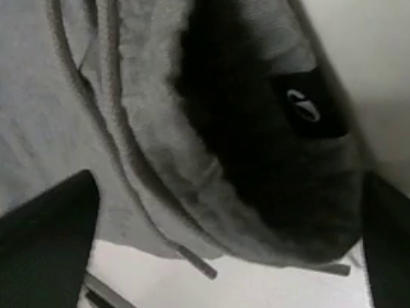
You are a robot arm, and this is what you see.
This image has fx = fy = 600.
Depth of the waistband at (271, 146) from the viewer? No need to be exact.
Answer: Approximately 6 in.
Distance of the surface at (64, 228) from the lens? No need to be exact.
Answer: 5 in.
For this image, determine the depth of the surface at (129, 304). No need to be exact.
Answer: It's about 22 in away.
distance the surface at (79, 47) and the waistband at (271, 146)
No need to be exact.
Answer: Close to 3 in.
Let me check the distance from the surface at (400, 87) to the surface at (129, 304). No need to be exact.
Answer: roughly 19 in
